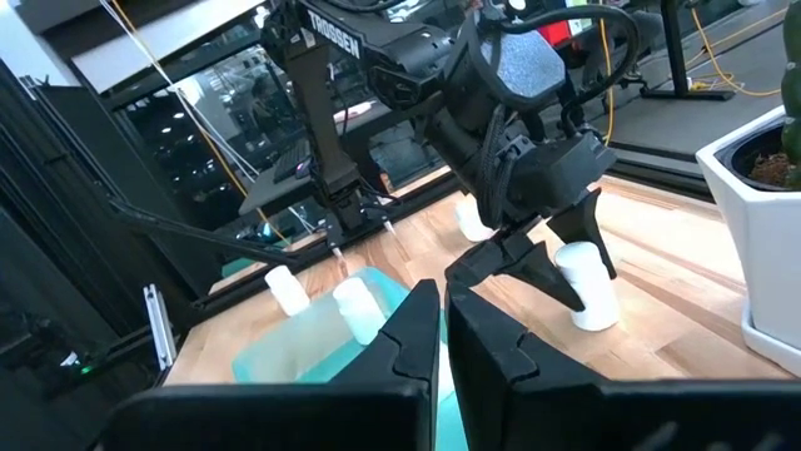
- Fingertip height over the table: 214 millimetres
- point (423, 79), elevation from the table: 244 millimetres
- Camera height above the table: 276 millimetres
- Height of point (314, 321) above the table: 45 millimetres
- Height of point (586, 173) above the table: 146 millimetres
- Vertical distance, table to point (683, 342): 0 millimetres
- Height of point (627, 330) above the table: 0 millimetres
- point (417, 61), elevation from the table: 257 millimetres
